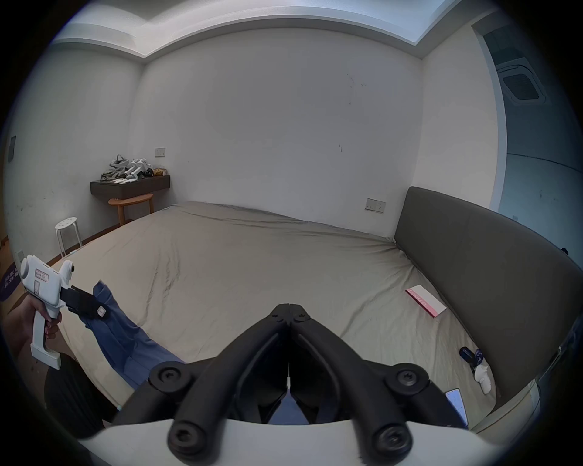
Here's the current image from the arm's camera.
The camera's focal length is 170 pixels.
closer to viewer the point at (238, 229) vs the point at (294, 213): the point at (238, 229)
the point at (360, 370) camera depth: 5 centimeters
the point at (388, 196) camera range: 128 centimeters
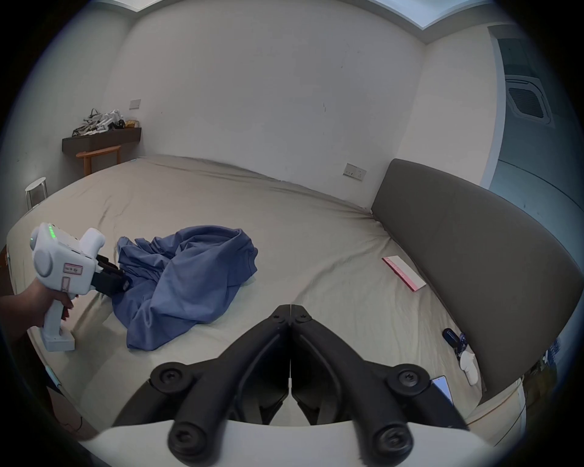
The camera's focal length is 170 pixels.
closer to viewer the point at (380, 264) vs the point at (298, 120): the point at (380, 264)
the point at (215, 167) camera depth: 110 centimeters
the point at (308, 290) camera range: 42 centimeters
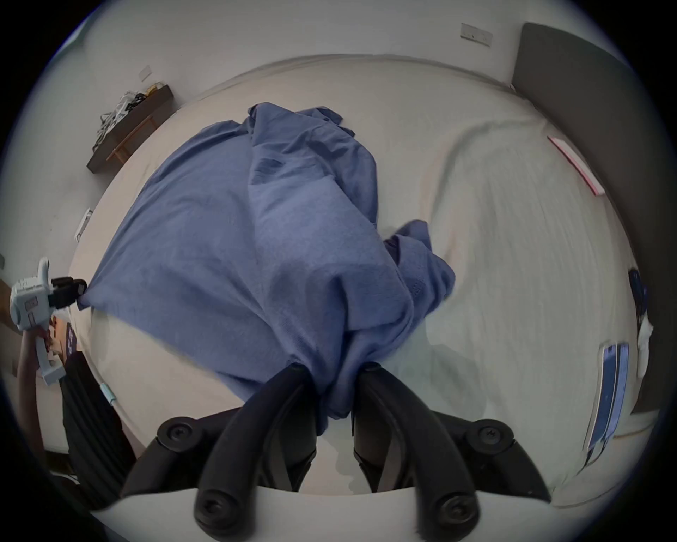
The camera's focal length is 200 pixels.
closer to viewer the point at (453, 349) vs the point at (398, 169): the point at (453, 349)
the point at (493, 320) camera depth: 13 centimeters
the point at (450, 113) camera range: 26 centimeters
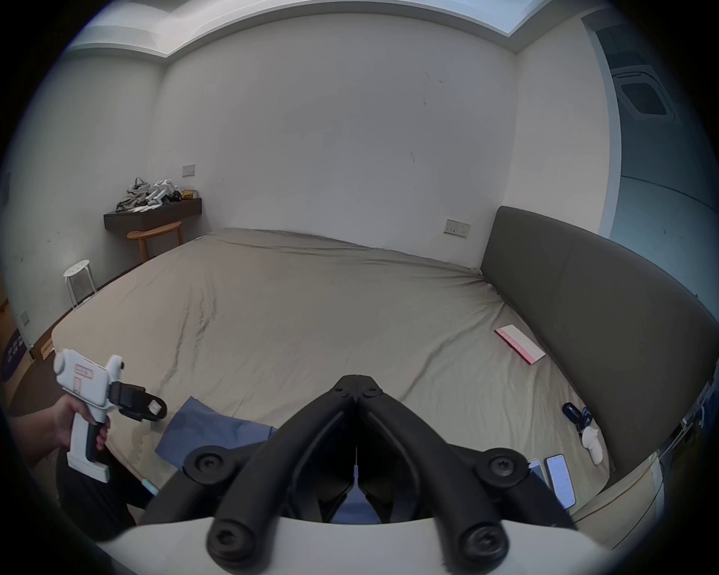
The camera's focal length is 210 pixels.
closer to viewer the point at (473, 295) vs the point at (283, 164): the point at (473, 295)
the point at (243, 168) camera depth: 124 centimeters
the point at (434, 174) camera range: 117 centimeters
